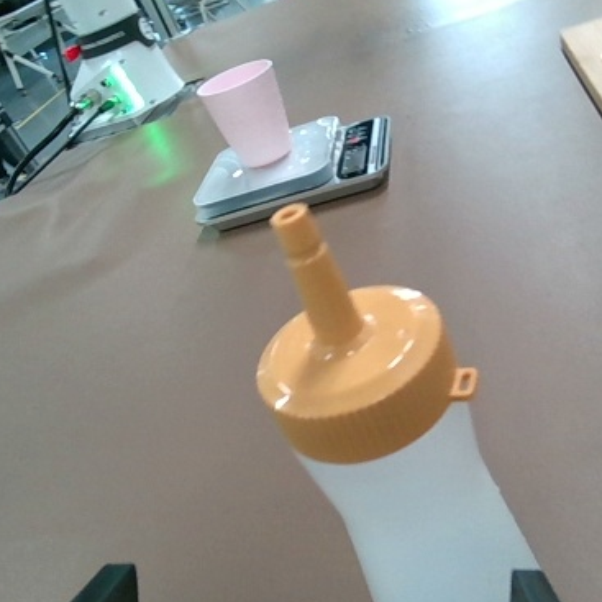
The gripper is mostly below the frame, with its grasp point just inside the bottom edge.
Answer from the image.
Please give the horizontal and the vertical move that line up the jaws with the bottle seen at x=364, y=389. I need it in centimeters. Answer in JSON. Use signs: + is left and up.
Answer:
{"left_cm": -0.9, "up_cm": 5.1}
